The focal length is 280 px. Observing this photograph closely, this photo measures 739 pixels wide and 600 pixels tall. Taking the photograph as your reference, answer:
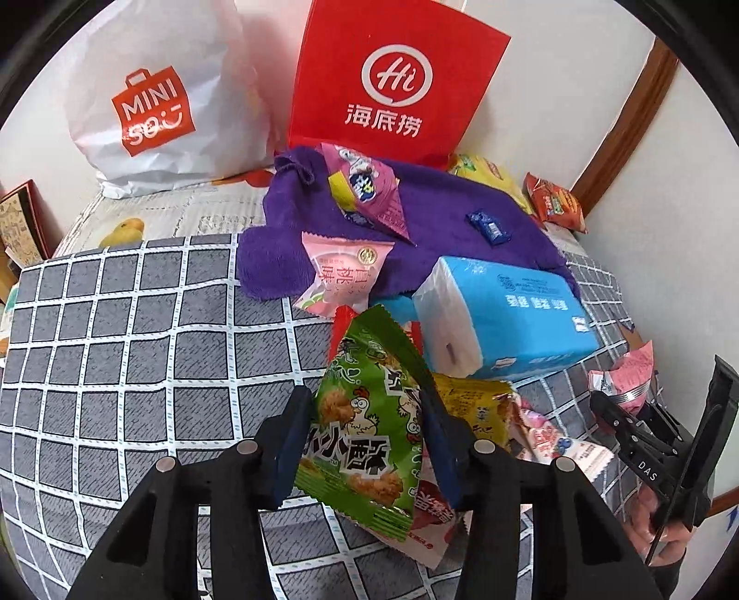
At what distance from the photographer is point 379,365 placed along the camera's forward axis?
0.104 metres

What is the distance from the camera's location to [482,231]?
0.326 m

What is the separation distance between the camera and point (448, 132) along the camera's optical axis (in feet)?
0.993

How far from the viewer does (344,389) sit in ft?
0.330

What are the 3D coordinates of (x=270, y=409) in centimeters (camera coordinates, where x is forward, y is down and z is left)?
(15.9, 5.4, 5.7)

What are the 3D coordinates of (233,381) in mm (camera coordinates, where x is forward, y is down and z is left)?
(163, 38, 83)

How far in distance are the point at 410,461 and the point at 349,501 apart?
28 mm

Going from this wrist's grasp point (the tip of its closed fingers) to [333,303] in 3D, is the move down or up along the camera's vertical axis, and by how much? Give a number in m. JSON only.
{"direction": "up", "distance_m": 0.046}

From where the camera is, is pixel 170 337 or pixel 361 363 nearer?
pixel 361 363

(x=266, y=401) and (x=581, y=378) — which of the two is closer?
(x=266, y=401)

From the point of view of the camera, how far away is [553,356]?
17.4 centimetres

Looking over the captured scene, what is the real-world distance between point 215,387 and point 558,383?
0.292 meters

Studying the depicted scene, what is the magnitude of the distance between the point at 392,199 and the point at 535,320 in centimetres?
16.1

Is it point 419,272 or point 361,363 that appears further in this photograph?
point 419,272

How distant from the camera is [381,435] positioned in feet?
0.308

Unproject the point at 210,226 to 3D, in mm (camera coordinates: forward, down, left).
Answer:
(235, -92, 149)

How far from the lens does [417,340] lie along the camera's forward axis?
0.649ft

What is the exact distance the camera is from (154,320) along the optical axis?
0.166 metres

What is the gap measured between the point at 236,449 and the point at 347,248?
5.05 inches

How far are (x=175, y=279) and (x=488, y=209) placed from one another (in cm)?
39.8

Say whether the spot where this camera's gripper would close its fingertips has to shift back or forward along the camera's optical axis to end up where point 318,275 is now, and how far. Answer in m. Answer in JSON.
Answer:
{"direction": "forward", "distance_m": 0.036}

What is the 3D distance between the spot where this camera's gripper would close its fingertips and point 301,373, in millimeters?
62

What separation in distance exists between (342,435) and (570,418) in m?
0.240

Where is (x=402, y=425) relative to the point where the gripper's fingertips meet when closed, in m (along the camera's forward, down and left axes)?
(-0.036, 0.002, -0.014)

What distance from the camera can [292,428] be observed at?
0.278ft

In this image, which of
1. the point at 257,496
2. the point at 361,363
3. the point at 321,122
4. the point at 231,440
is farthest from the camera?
the point at 321,122

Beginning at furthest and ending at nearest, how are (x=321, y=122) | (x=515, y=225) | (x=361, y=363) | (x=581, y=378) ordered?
(x=515, y=225), (x=321, y=122), (x=581, y=378), (x=361, y=363)
